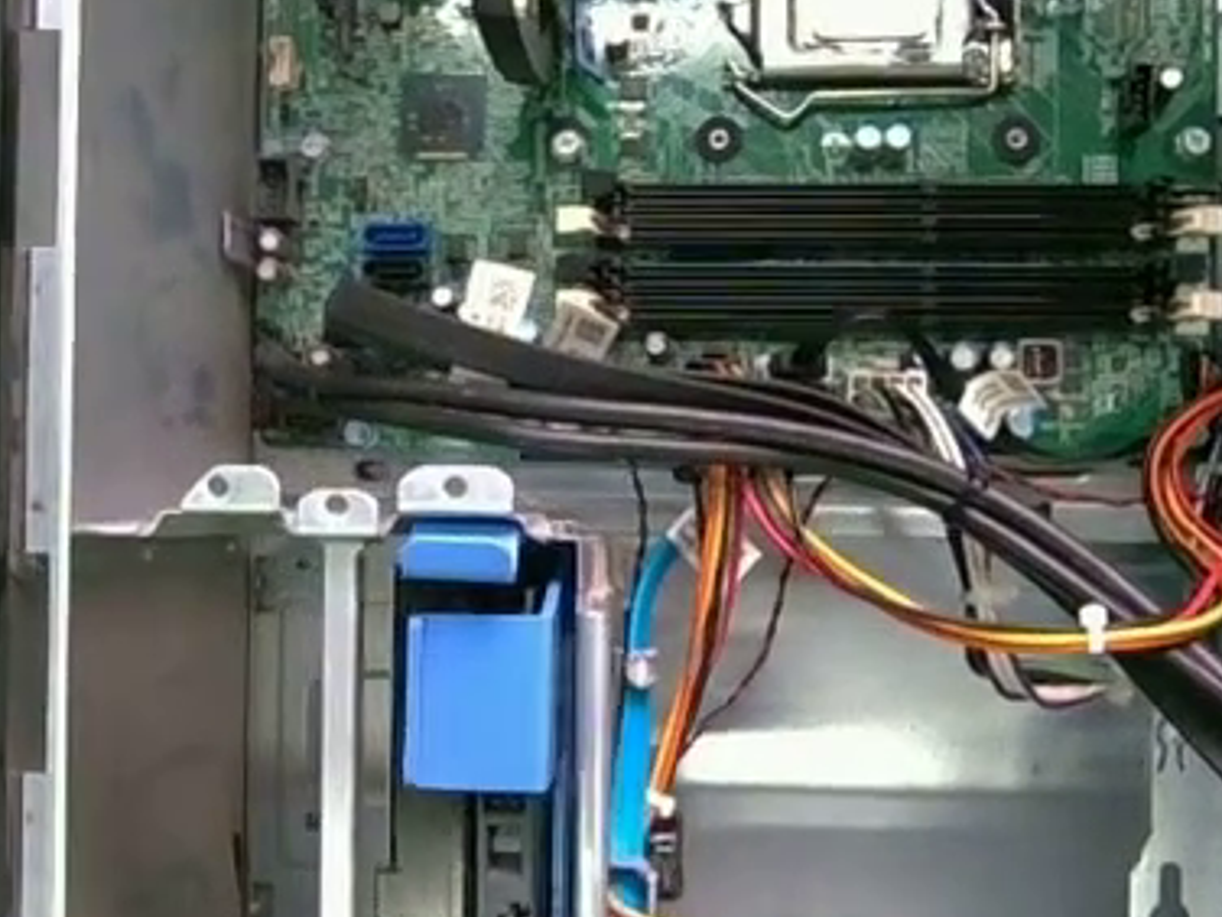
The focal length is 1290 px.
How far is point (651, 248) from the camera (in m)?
0.323
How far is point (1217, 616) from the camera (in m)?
0.240
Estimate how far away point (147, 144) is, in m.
0.268
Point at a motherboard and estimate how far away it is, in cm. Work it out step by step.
Pixel: (778, 43)
Endpoints: (264, 87), (1217, 87)
Apparent size = 1217 - 264 = 953 px
Real size ≈ 24.2 cm
Depth = focal length × real size / apparent size = 1290 × 24.2 / 953 = 32.8 cm
